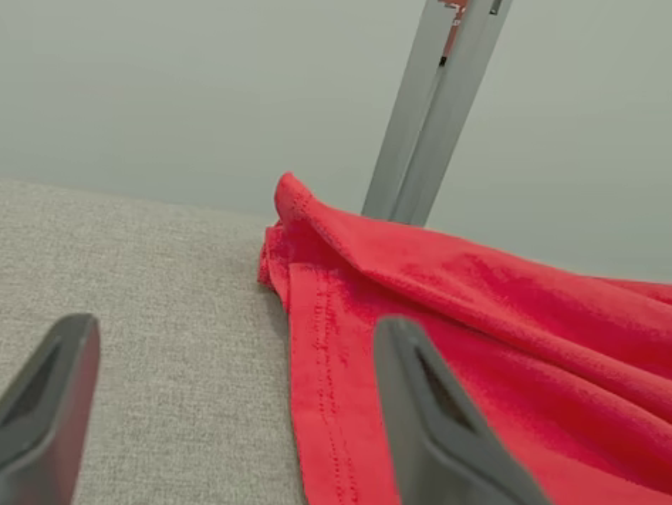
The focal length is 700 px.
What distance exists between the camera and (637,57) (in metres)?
0.738

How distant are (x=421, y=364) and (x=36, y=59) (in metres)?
0.642

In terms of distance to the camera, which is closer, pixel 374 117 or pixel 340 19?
pixel 340 19

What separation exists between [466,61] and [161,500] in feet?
1.942

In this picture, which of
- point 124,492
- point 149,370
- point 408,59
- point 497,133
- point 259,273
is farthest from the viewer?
point 497,133

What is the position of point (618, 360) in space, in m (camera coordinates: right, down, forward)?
(0.122, 0.048, 0.326)

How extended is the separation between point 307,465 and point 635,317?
174 mm

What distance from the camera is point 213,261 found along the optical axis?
13.89 inches

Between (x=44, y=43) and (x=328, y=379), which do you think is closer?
(x=328, y=379)

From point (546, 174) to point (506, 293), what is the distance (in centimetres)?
49.2

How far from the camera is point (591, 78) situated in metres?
0.742

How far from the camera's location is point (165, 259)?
34.0cm

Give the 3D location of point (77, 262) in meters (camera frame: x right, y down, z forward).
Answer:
(-0.123, 0.004, 0.317)

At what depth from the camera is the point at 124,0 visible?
624 mm

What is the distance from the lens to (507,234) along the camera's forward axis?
813mm

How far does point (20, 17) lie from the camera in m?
0.612

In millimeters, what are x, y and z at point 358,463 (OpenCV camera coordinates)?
(8, 73, 241)

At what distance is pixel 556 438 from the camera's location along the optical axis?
11.22 inches

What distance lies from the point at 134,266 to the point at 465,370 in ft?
0.522

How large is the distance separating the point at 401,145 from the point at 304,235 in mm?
432

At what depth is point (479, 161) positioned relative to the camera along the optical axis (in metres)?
0.766

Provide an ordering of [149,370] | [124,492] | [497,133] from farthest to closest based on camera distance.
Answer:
[497,133]
[149,370]
[124,492]

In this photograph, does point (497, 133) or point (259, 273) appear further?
point (497, 133)
